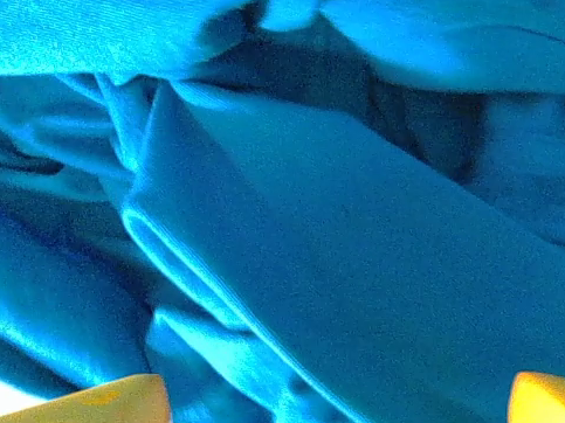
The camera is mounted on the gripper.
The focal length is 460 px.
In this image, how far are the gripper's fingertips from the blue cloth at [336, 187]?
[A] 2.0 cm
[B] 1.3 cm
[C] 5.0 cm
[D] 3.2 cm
C
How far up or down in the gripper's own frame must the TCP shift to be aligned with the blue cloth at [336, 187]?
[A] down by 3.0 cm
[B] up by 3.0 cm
B
